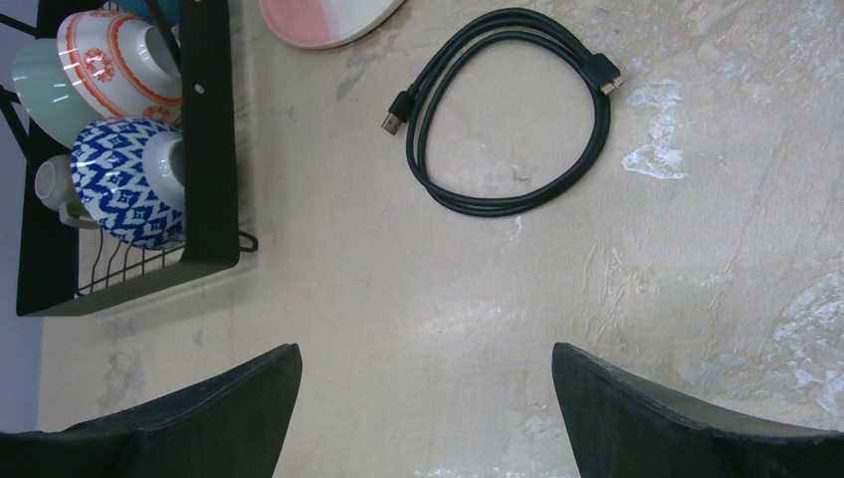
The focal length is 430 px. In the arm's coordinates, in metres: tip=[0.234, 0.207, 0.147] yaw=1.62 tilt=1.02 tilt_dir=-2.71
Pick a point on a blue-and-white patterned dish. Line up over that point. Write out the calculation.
Blue-and-white patterned dish: pixel (127, 169)
Spot straight below the gripper: (540, 337)
Gap right in the picture ≈ -0.270 m
Gap up in the picture ≈ 0.123 m
Picture right, in the arm's axes = (cos(yaw), sin(yaw)) = (cos(1.62), sin(1.62)) = (-0.049, 0.999)
Picture up, in the arm's axes = (-sin(yaw), cos(yaw)) = (-0.999, -0.049)
Move = gap right × picture right + gap up × picture up = -0.270 × (-0.049, 0.999) + 0.123 × (-0.999, -0.049) = (-0.110, -0.276) m
New position = tip + move = (0.234, 0.207) + (-0.110, -0.276) = (0.124, -0.069) m
Distance to move = √((-0.110)² + (-0.276)²) = 0.297 m
Lined up before moving (within 0.02 m)? 0.297 ≥ 0.02, so no
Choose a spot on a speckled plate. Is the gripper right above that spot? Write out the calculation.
Speckled plate: pixel (315, 24)
Spot straight below the gripper: (540, 337)
Gap right in the picture ≈ -0.178 m
Gap up in the picture ≈ 0.267 m
Picture right, in the arm's axes = (cos(yaw), sin(yaw)) = (cos(1.62), sin(1.62)) = (-0.049, 0.999)
Picture up, in the arm's axes = (-sin(yaw), cos(yaw)) = (-0.999, -0.049)
Move = gap right × picture right + gap up × picture up = -0.178 × (-0.049, 0.999) + 0.267 × (-0.999, -0.049) = (-0.258, -0.191) m
New position = tip + move = (0.234, 0.207) + (-0.258, -0.191) = (-0.024, 0.016) m
Distance to move = √((-0.258)² + (-0.191)²) = 0.321 m
Lined up (within 0.02 m)? 0.321 ≥ 0.02, so no
